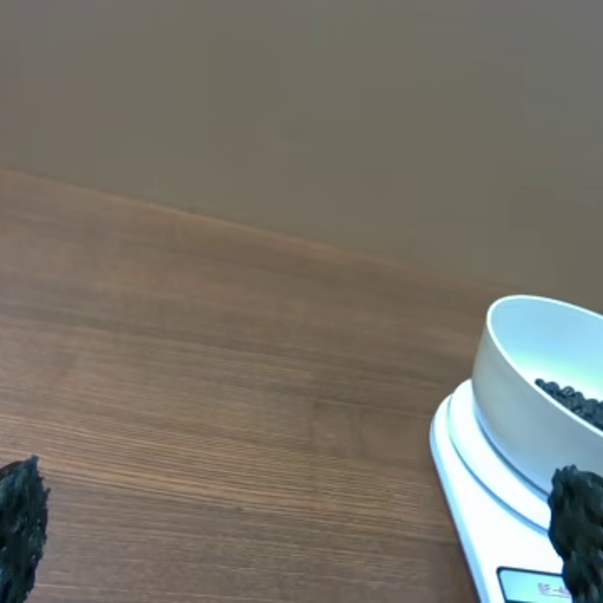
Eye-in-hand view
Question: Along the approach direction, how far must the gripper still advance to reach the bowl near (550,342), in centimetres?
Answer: 28 cm

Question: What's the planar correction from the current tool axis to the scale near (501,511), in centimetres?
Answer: Right 11 cm and down 17 cm

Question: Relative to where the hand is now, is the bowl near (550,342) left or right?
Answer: Right

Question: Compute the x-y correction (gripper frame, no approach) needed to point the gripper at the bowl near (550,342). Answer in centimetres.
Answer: Right 18 cm and down 13 cm

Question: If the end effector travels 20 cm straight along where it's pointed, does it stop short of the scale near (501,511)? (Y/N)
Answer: N

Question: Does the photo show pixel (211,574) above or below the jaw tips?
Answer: Below

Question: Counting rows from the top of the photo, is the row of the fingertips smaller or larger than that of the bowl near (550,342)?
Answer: Larger

